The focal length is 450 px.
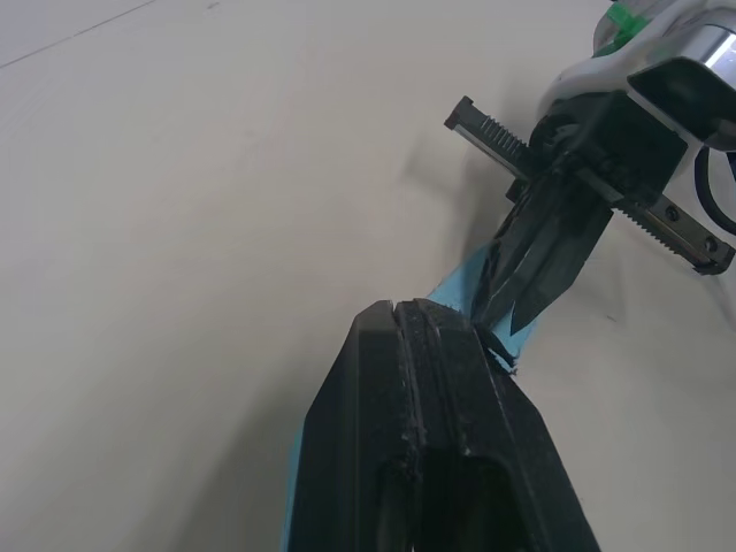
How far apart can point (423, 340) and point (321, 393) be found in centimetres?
1.9

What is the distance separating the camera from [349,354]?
73mm

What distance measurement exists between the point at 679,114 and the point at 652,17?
3.6 cm

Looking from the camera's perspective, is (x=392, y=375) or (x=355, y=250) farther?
(x=355, y=250)

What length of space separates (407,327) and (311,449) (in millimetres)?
24

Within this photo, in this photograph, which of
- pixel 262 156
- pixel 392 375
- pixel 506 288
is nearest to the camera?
pixel 392 375

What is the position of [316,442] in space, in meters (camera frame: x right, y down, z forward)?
(-0.007, 0.024, 0.065)

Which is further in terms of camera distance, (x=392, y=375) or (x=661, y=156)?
(x=661, y=156)

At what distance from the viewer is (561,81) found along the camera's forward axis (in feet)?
0.574

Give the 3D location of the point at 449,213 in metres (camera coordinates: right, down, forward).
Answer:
(0.039, -0.030, 0.218)

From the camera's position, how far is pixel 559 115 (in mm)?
168

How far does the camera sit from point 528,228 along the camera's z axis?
158 millimetres

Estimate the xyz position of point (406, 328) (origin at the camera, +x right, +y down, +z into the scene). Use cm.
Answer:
(0.6, 0.9, 7.4)

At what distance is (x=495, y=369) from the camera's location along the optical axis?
0.227 ft

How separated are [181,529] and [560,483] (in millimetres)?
107

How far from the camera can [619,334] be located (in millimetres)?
200

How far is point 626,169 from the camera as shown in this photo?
0.153 meters

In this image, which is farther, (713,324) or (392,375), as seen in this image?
(713,324)

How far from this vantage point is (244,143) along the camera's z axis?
21.0cm

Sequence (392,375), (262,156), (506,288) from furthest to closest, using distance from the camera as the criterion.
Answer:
(262,156) > (506,288) > (392,375)

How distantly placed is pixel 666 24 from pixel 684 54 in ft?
0.059

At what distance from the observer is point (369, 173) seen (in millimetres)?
221
